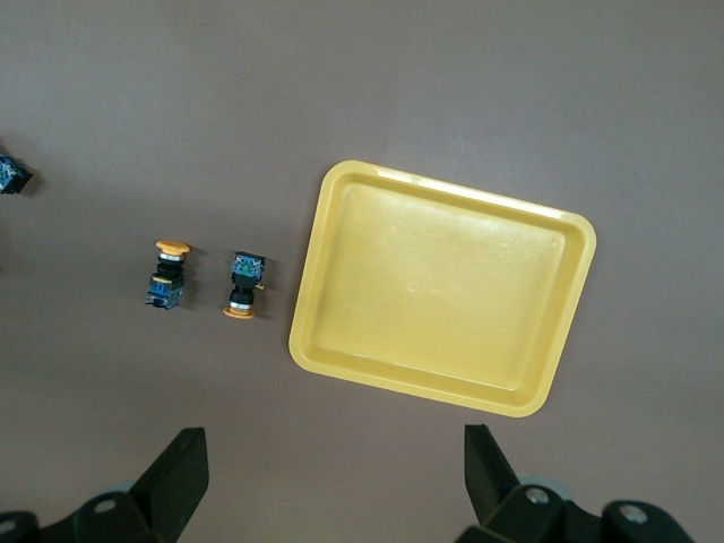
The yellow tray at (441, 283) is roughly 33.2 centimetres across.
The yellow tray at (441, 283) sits 55.5 centimetres from the camera.
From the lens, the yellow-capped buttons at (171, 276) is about 53.4 centimetres away.
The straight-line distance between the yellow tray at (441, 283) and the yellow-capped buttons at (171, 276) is 33.5 centimetres.
